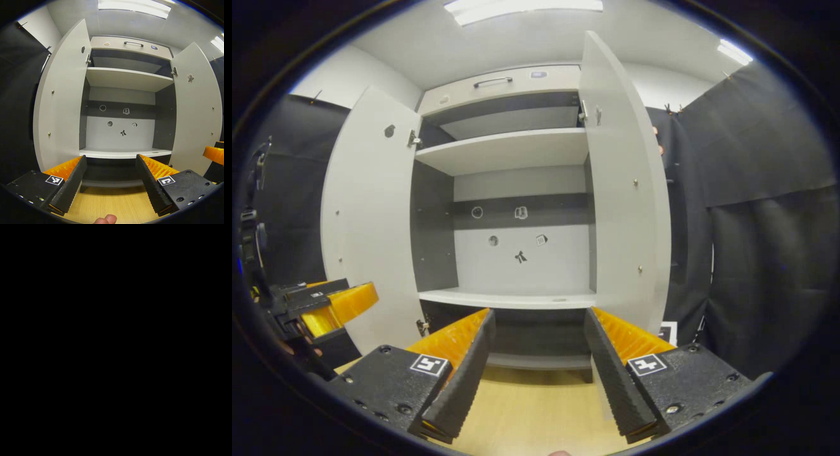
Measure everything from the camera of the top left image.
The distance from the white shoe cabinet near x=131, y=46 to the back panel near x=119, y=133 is 612 mm.
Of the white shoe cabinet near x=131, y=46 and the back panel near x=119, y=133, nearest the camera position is the white shoe cabinet.
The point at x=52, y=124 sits 178 mm from the camera.
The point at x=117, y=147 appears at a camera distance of 660 mm.
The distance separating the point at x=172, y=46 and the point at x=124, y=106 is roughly 550 mm.
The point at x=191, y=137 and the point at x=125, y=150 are 475 mm apart.
